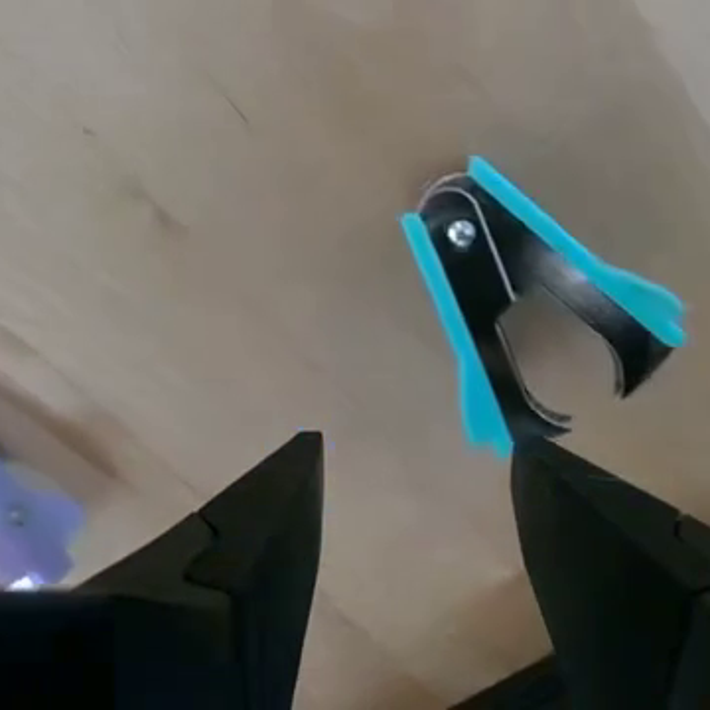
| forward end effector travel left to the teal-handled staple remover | 23 millimetres. |
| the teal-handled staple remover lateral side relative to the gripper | Right. |
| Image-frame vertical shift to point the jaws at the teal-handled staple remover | Up. |
